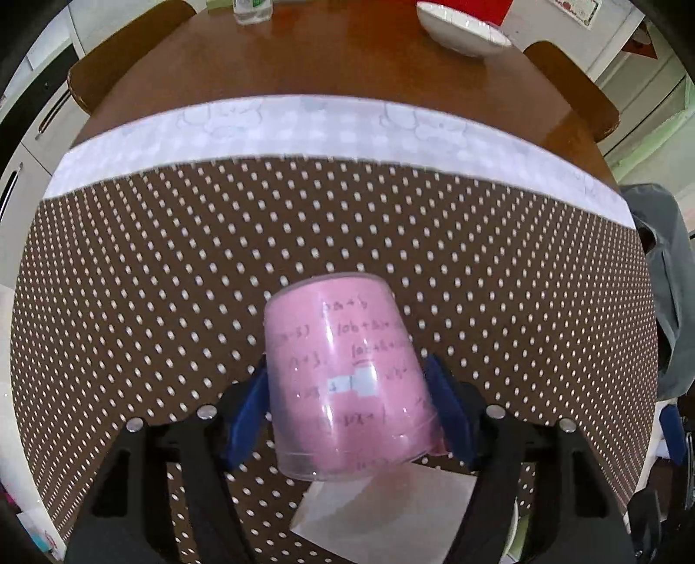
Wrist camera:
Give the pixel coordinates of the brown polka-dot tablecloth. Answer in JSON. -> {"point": [174, 269]}
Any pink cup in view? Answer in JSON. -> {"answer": true}
